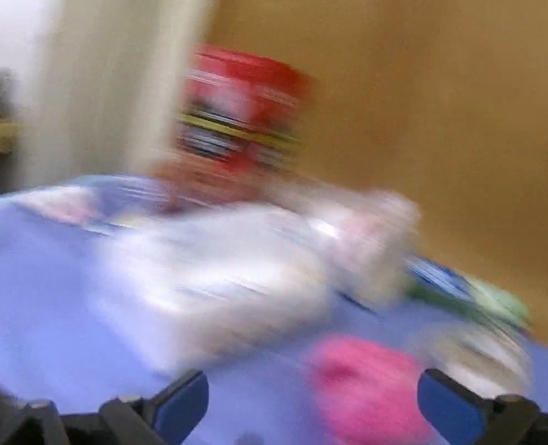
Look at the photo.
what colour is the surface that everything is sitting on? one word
blue
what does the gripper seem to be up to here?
reaching for an item
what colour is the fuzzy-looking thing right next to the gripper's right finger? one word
pink
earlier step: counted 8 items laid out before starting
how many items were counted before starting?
8 items
What's the as-the-crow-flies distance from the pink plush toy at pixel column 366, row 406 to the blue tablecloth at pixel column 6, row 299? In cm, please. No need to be exact.
22
Depth reading at the pink plush toy at pixel column 366, row 406? In cm, please. No need to be exact.
16
